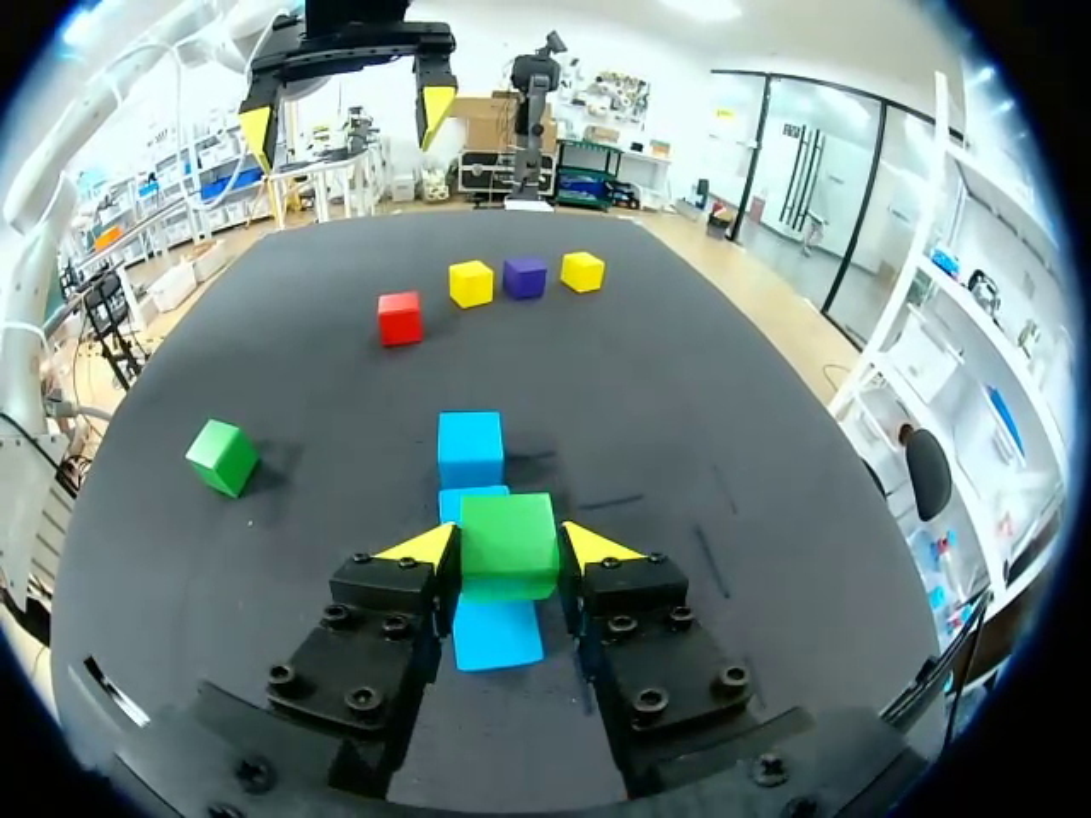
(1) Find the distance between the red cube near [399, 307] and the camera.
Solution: 249 mm
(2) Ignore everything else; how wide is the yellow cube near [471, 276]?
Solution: 37 mm
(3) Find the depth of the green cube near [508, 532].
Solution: 106 mm
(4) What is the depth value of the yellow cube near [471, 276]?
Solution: 294 mm
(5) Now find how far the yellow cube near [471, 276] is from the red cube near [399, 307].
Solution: 74 mm
